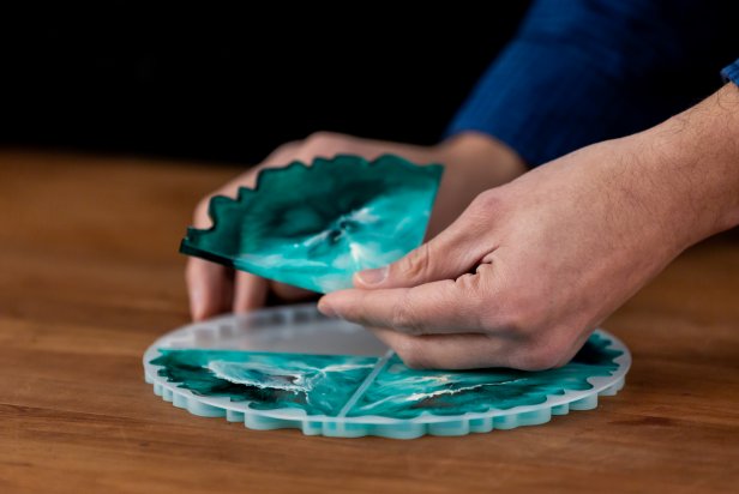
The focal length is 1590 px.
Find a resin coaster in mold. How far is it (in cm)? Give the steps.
Location: (360, 380)
Edge pixels: (144, 366), (612, 395)
Size in pixels = √((612 − 144)² + (395 − 366)²) = 469 px
Physical size ≈ 18.1 cm
Distance = focal length × physical size / size in pixels = 1590 × 18.1 / 469 = 61.4 cm
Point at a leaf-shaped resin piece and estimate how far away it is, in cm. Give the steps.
Location: (322, 220)
Edge pixels: (180, 248), (434, 196)
Size in pixels = √((434 − 180)² + (248 − 196)²) = 259 px
Physical size ≈ 11.2 cm
Distance = focal length × physical size / size in pixels = 1590 × 11.2 / 259 = 68.8 cm
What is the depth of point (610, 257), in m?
0.60
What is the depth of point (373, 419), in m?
0.57
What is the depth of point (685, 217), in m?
0.62
